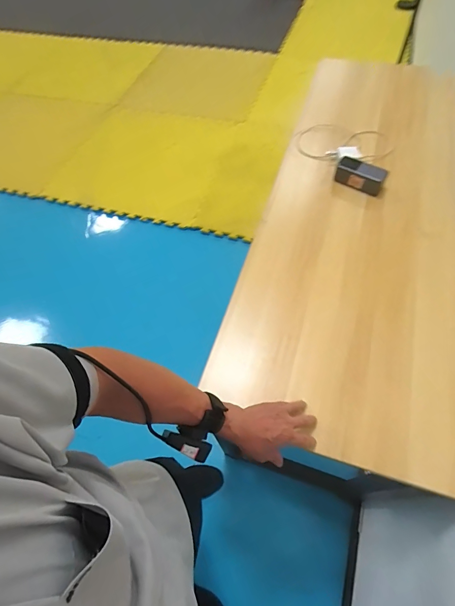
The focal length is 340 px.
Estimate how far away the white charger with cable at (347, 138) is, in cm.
100.8
